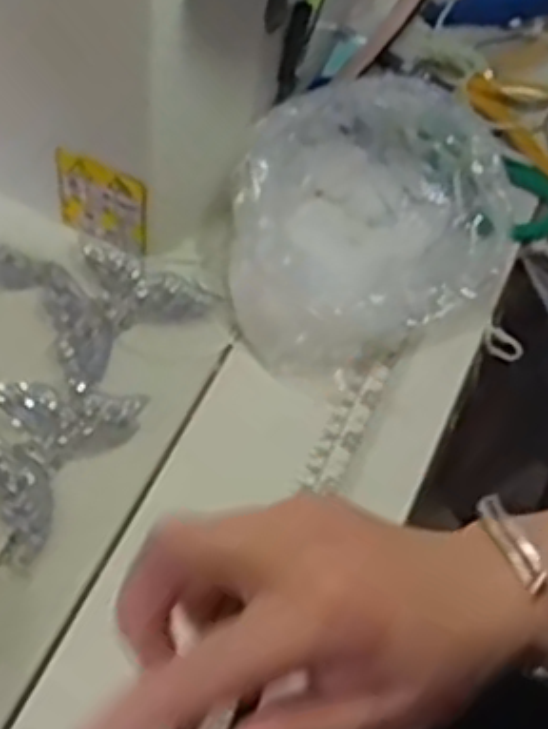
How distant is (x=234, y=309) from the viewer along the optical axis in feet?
1.771

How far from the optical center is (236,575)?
1.053ft

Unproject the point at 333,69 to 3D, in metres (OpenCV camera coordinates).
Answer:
(0.037, -0.184, 0.678)

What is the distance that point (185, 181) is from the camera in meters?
0.521

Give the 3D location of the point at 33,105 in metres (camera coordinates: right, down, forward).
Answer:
(-0.113, -0.121, 0.508)

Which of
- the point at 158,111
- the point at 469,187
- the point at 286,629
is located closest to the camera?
the point at 286,629

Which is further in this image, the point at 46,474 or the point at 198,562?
the point at 46,474

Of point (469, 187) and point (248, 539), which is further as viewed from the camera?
point (469, 187)

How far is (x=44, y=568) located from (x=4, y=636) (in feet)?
0.109

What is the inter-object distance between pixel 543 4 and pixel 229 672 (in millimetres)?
503

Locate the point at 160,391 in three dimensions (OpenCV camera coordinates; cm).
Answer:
(-5.5, 1.3, 53.1)

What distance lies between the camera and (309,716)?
0.315 meters

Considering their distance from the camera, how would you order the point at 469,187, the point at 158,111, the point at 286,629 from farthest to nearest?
1. the point at 469,187
2. the point at 158,111
3. the point at 286,629

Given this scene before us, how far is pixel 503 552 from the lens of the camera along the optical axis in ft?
1.183

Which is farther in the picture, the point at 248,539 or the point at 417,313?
the point at 417,313

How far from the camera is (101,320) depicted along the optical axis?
0.541 metres

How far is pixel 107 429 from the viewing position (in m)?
0.510

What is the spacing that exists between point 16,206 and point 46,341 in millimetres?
83

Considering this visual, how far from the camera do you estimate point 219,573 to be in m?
0.320

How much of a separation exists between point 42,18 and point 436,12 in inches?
11.30

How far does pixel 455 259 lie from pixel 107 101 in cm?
18.8

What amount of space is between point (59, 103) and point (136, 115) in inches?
1.56

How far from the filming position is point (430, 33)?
638 mm
